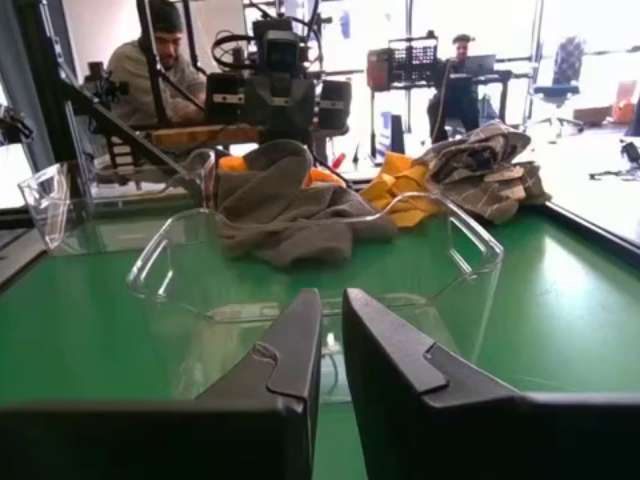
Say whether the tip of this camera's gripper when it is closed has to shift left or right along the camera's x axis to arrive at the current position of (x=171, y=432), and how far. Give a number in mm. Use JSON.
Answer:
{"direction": "left", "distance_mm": 17}

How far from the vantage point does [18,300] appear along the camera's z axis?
0.485m

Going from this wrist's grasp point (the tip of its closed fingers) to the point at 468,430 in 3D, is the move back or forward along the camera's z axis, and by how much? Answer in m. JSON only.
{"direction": "back", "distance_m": 0.062}

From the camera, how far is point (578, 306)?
42.7cm

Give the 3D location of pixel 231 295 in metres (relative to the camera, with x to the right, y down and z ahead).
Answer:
(-0.100, 0.062, 0.482)

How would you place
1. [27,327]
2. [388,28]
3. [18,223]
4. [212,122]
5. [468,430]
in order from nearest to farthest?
[468,430] < [27,327] < [212,122] < [18,223] < [388,28]

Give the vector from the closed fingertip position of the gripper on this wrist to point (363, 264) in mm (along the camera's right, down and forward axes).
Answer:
(46, 11, 420)

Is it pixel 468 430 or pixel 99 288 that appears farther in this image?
pixel 99 288

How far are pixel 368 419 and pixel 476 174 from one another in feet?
1.997

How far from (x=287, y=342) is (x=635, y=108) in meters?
4.853

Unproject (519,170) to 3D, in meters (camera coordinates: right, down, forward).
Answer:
(0.284, -0.100, 0.630)

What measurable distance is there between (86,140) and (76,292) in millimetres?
353

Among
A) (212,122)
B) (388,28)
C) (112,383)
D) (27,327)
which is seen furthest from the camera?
(388,28)

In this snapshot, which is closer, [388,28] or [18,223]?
[18,223]

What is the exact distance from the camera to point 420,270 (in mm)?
512

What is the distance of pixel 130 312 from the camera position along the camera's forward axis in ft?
1.482

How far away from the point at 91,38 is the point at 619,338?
2699mm

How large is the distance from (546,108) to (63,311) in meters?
4.539

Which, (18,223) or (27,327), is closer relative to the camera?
(27,327)

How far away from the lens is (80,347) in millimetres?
397

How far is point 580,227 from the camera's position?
1.877ft

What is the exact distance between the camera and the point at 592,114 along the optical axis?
13.228 feet

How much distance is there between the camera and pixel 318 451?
0.918ft

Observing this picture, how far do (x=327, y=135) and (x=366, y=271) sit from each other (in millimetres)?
197

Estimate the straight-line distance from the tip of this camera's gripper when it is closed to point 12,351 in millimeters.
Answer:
422

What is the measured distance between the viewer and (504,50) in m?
3.784

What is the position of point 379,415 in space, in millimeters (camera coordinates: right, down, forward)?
(10, 31, 77)
